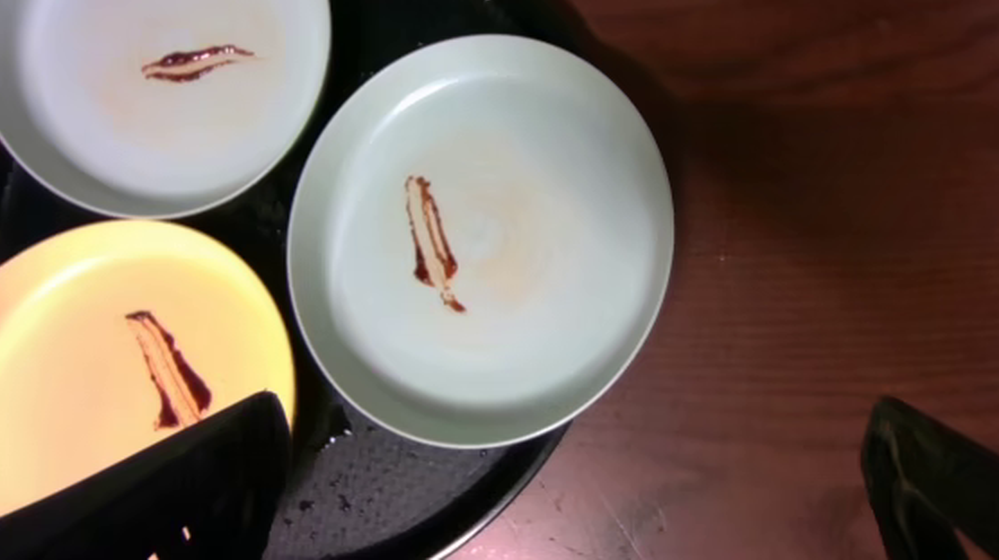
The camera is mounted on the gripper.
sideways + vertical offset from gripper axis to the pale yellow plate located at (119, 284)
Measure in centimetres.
22.9 to the left, 7.4 down

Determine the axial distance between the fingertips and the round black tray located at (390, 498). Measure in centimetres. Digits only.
12.5

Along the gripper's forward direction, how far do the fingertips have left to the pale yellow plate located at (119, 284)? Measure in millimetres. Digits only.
182

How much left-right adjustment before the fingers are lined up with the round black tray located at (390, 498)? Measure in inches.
3.3 to the left

